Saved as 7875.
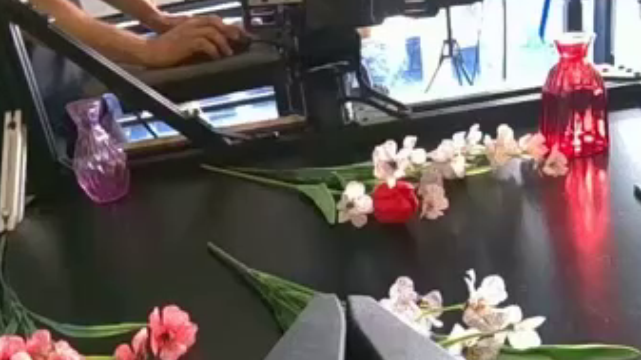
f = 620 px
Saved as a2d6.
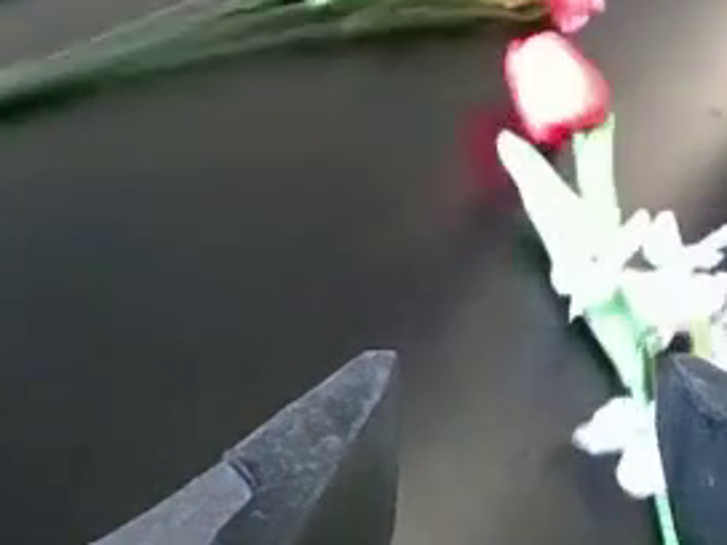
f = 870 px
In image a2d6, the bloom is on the right.
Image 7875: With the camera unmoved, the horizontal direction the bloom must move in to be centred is right.
